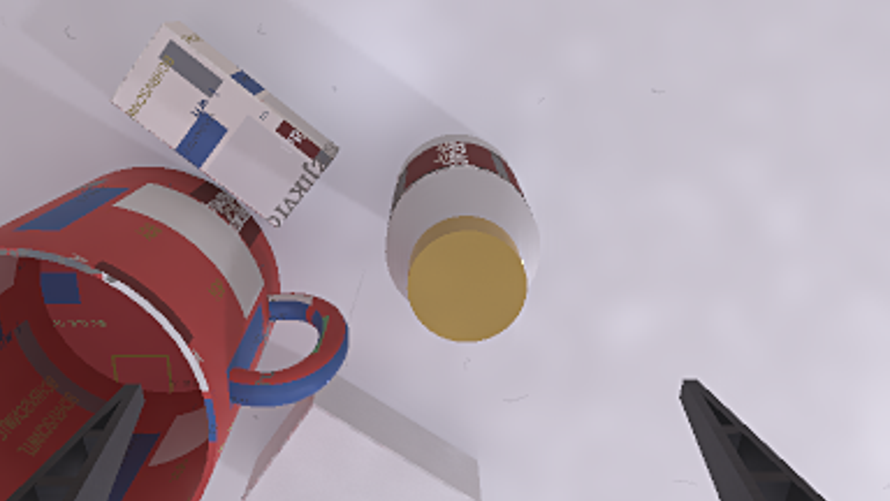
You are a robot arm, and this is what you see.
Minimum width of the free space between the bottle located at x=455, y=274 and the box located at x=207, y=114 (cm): 2.3 centimetres
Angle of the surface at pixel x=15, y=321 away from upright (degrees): 1°
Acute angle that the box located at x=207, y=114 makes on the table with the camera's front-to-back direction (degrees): 47°
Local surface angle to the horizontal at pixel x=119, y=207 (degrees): 89°
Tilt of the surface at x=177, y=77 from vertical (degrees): 90°
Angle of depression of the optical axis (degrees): 71°
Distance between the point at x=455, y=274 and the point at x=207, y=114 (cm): 11.2 centimetres
